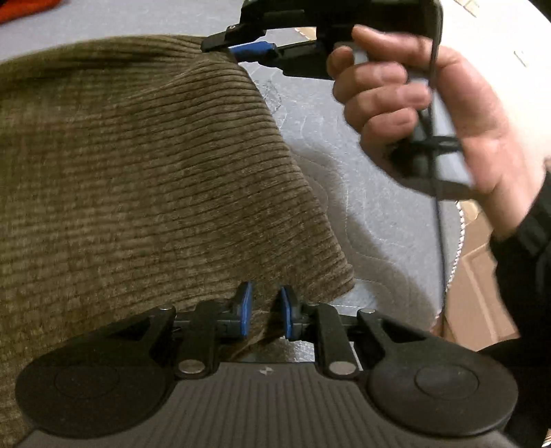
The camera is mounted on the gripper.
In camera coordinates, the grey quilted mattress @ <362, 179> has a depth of 35.7 centimeters.
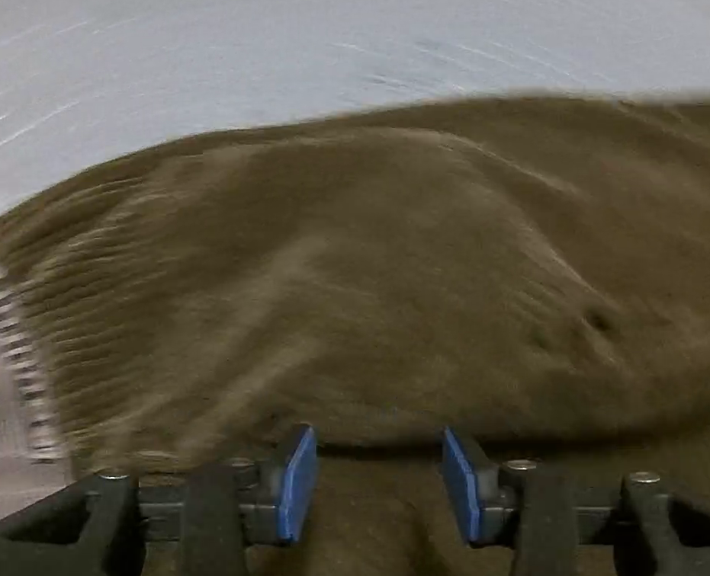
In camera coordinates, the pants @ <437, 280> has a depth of 27.4 centimeters.
